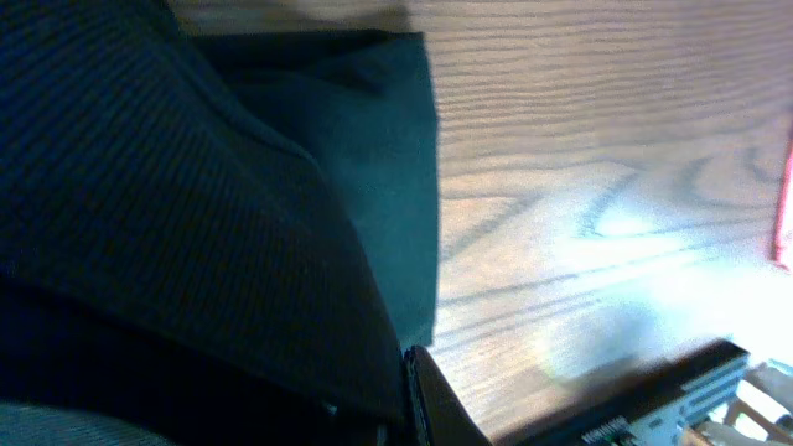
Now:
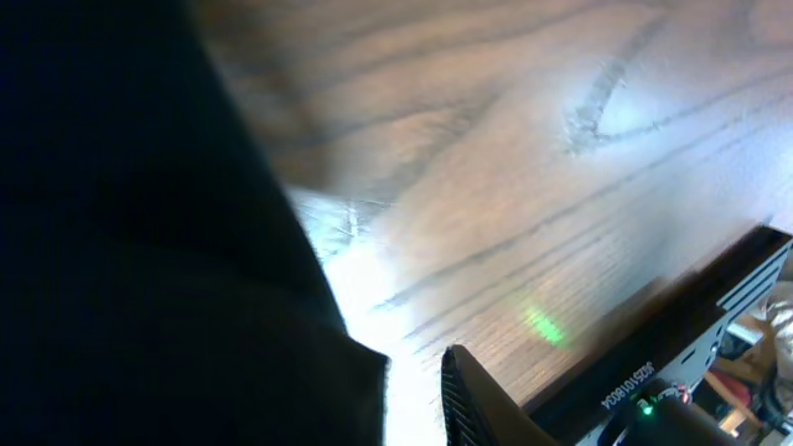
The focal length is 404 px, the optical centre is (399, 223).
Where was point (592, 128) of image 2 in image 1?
[591, 227]
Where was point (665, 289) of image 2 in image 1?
[641, 367]
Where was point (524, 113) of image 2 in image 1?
[553, 209]
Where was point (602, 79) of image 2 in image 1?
[599, 201]
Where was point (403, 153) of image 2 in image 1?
[488, 214]
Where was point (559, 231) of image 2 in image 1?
[565, 288]
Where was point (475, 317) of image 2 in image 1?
[504, 332]
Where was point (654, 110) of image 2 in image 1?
[632, 227]
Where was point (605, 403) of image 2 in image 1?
[585, 437]
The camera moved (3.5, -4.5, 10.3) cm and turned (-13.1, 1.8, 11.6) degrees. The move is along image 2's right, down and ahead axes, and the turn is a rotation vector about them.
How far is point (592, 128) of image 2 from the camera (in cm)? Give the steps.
Match in image 1: (591, 227)
Lens distortion: small
Without the rotation = (591, 227) rotated by (13.1, -1.8, -11.6) degrees = (569, 96)
Parallax in y = 96 - 128 = -32 px
Pixels from centre = 96 - 223 = -127 px
Depth = (focal length · move down - pixels from centre · move ahead) / parallax = (404 · (-4.5) - (-127) · 10.3) / (-32) = (-1818 - (-1308.1)) / (-32) = -509.9 / (-32) = 15.9 cm
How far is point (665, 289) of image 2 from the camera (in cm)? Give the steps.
Match in image 1: (641, 367)
Lens distortion: small
Without the rotation = (641, 367) rotated by (13.1, -1.8, -11.6) degrees = (629, 222)
Parallax in y = 222 - 289 = -67 px
Pixels from centre = 222 - 223 = -1 px
Depth = (focal length · move down - pixels from centre · move ahead) / parallax = (404 · (-4.5) - (-1) · 10.3) / (-67) = (-1818 - (-10.3)) / (-67) = -1807.7 / (-67) = 27.0 cm
